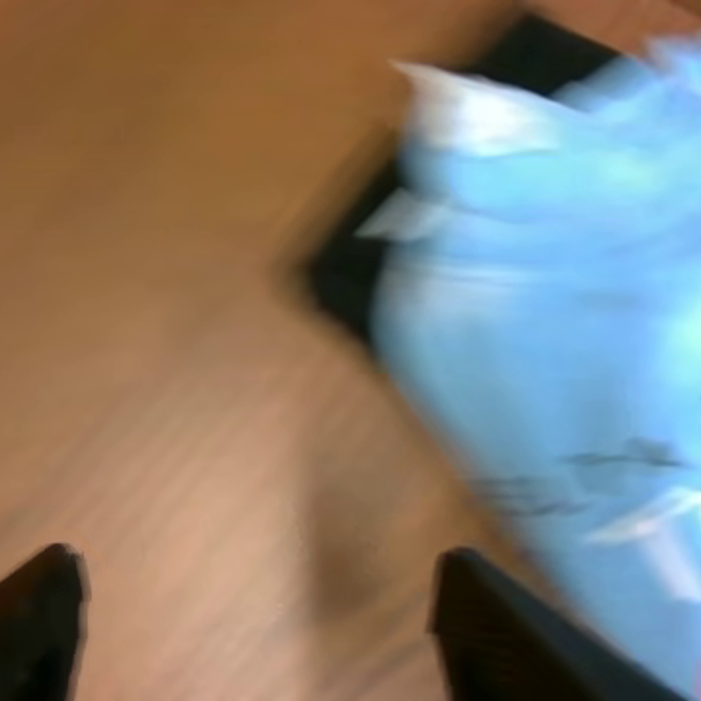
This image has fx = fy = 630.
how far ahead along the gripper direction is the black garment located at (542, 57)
20.4cm
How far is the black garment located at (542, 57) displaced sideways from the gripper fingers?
right 11.2cm
